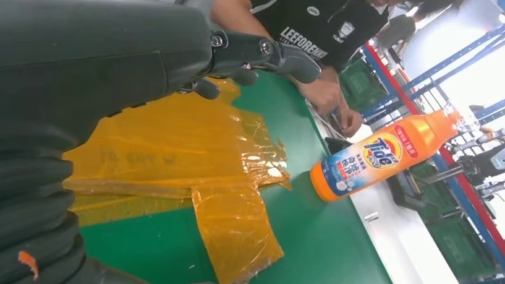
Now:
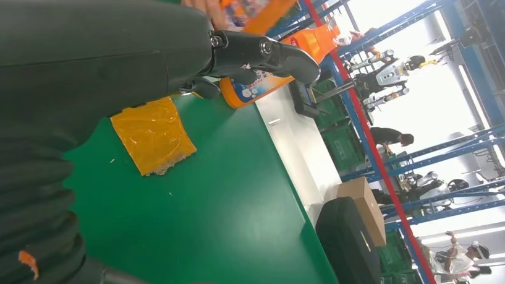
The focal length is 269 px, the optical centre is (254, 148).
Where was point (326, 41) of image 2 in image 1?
[443, 128]
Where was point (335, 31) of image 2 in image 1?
[455, 117]
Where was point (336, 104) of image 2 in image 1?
[441, 192]
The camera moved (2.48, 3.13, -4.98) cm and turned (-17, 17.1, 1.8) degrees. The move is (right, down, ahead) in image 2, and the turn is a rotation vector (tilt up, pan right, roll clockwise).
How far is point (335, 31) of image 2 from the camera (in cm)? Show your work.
Same point in image 1: (455, 117)
Lens distortion: small
With the camera's turn undone = (455, 117) rotated by (17, -17.1, -1.8) degrees = (358, 37)
Disparity in x = 358 − 335 = 23 px
Pixels from centre = 358 − 254 = 104 px
Depth = (focal length × move right − pixels from centre × move ahead) / disparity = (269 × 2.48 − 104 × (-4.98)) / 23 = (667.12 − (-517.92)) / 23 = 1185.04 / 23 = 51.5 cm
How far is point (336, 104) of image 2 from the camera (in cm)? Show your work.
Same point in image 1: (441, 192)
Lens distortion: small
With the camera's turn undone = (441, 192) rotated by (17, -17.1, -1.8) degrees = (339, 107)
Disparity in x = 339 − 336 = 3 px, too small to triangulate
Depth ≈ 224.0 cm
